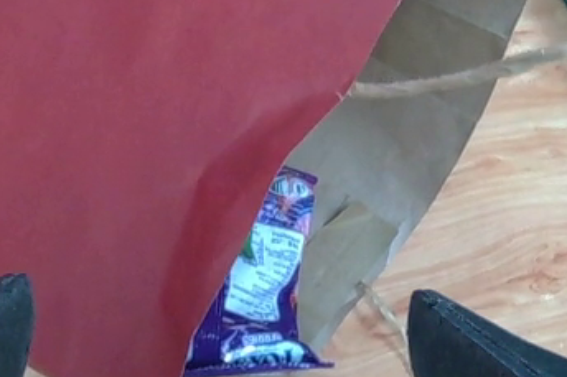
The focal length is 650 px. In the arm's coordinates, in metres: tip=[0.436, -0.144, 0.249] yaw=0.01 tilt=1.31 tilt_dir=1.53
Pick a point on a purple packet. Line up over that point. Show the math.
Purple packet: pixel (264, 269)
Where the gripper would land: (200, 326)
Offset right in the image ≈ 0.060 m
Offset up in the image ≈ 0.082 m
Image right, in the arm's axes = (cos(yaw), sin(yaw)) = (cos(0.01), sin(0.01)) = (1.000, 0.010)
Image up, in the arm's axes = (-sin(yaw), cos(yaw)) = (-0.010, 1.000)
Move = offset right × image right + offset up × image up = 0.060 × (1.000, 0.010) + 0.082 × (-0.010, 1.000) = (0.059, 0.083) m
Target = tip + move = (0.436, -0.144) + (0.059, 0.083) = (0.495, -0.061) m
Distance to move = √(0.059² + 0.083²) = 0.102 m
Already lined up (within 0.02 m)? 0.102 ≥ 0.02, so no
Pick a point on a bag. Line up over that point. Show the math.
Bag: pixel (98, 63)
Where the gripper would land: (200, 326)
Offset right in the image ≈ -0.036 m
Offset up in the image ≈ 0.090 m
Image right, in the arm's axes = (cos(yaw), sin(yaw)) = (cos(0.01), sin(0.01)) = (1.000, 0.010)
Image up, in the arm's axes = (-sin(yaw), cos(yaw)) = (-0.010, 1.000)
Move = offset right × image right + offset up × image up = -0.036 × (1.000, 0.010) + 0.090 × (-0.010, 1.000) = (-0.037, 0.090) m
Target = tip + move = (0.436, -0.144) + (-0.037, 0.090) = (0.399, -0.054) m
Distance to move = √((-0.037)² + 0.090²) = 0.097 m
Already lined up (within 0.02 m)? 0.097 ≥ 0.02, so no
